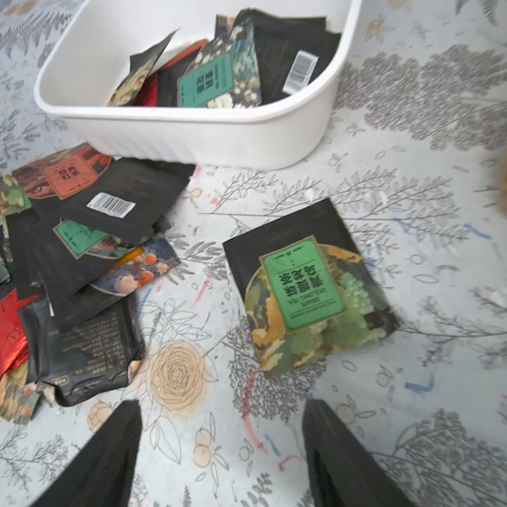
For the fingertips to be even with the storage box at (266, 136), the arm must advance 0.123 m.
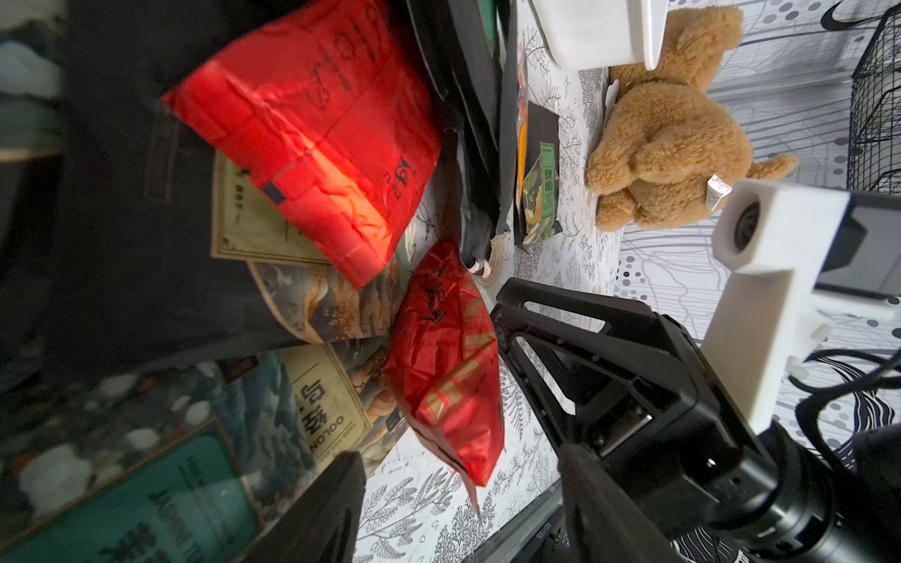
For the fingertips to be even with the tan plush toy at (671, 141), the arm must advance 0.275 m.
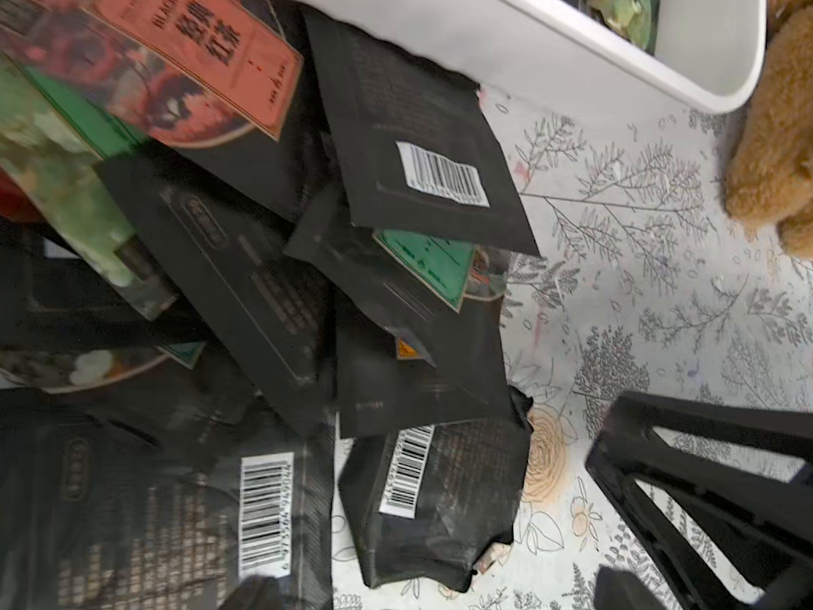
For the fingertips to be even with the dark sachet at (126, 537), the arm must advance 0.034 m.
